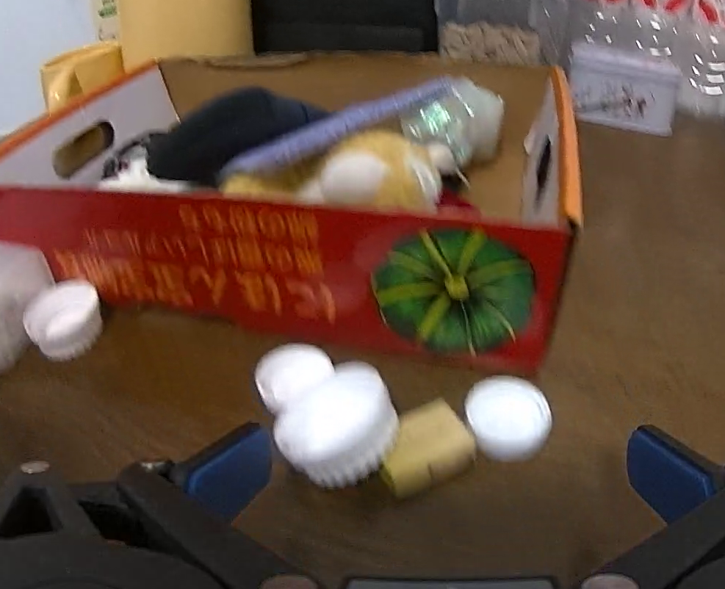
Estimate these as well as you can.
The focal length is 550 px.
Prompt: between the surface at (x=424, y=35) and the small tan block seen at (x=429, y=449) which is further from camera
Tell me briefly.
Response: The surface at (x=424, y=35), it's more distant.

Prompt: Which is further into the scene, the surface at (x=205, y=245) or the flat white cap seen at (x=510, y=420)? Tell me briefly.
Response: That would be the surface at (x=205, y=245).

Prompt: Please report the distance between the lens and the ribbed white lid seen at (x=337, y=431). Tell me briefly.
Response: 16.3 centimeters from the camera.

